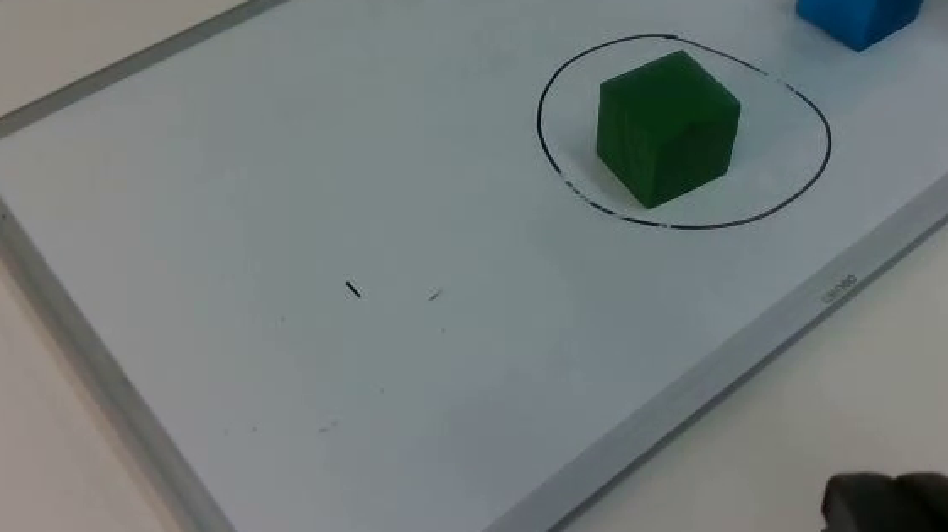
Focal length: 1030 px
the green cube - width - 74 mm
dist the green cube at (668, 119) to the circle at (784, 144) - 93 mm
